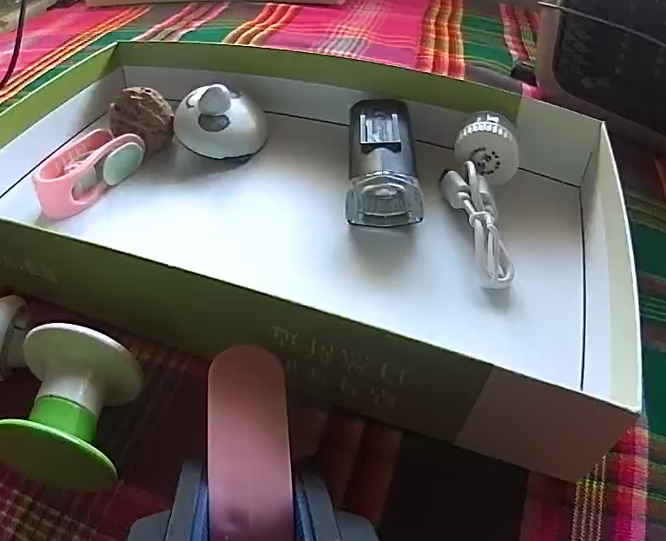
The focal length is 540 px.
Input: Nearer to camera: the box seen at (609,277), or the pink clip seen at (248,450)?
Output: the pink clip
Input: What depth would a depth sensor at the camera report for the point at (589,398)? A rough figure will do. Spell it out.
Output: ten centimetres
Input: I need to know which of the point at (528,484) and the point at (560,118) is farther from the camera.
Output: the point at (560,118)
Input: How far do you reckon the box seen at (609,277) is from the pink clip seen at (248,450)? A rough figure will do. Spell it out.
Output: twelve centimetres
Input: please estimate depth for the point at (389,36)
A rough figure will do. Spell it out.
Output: thirty-six centimetres
